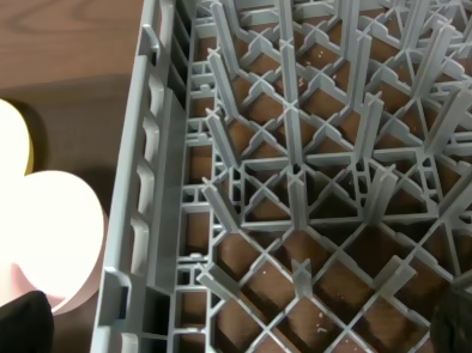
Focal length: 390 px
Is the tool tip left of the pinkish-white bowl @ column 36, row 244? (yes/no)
No.
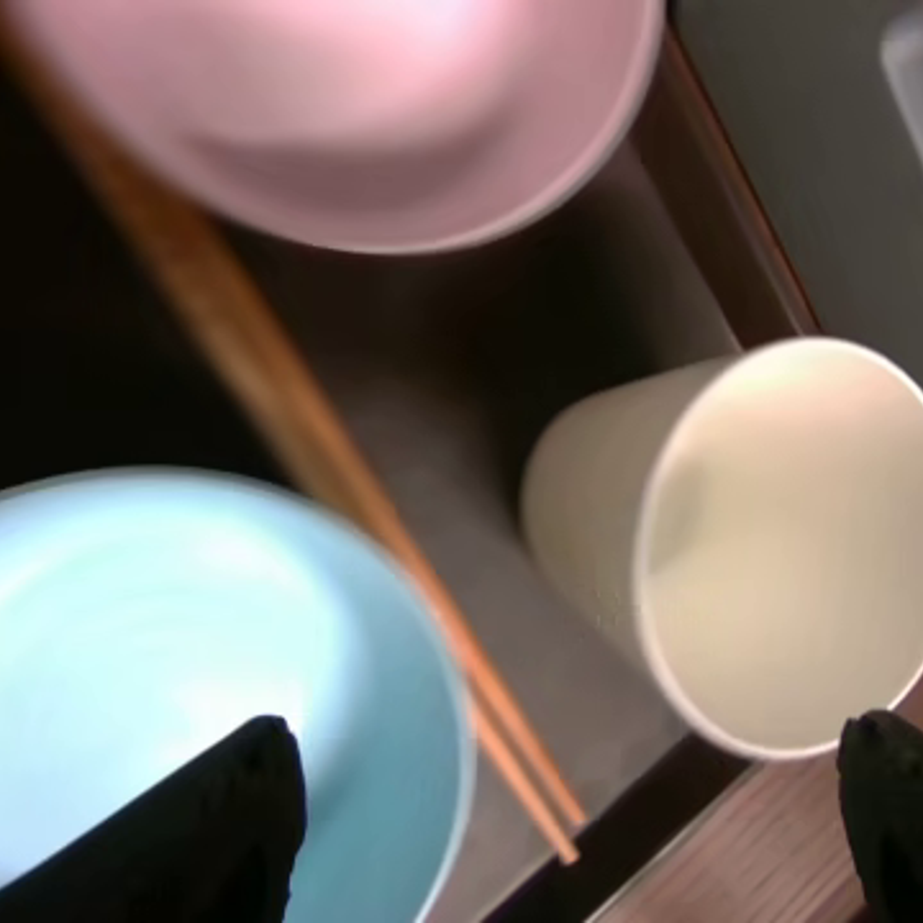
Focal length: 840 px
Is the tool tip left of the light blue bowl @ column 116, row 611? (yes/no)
No.
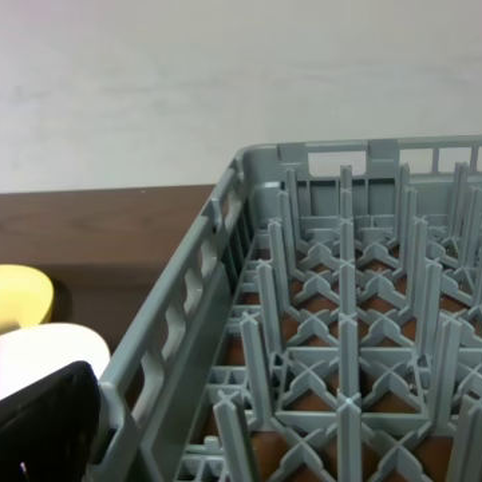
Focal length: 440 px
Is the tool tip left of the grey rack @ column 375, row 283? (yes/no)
Yes.
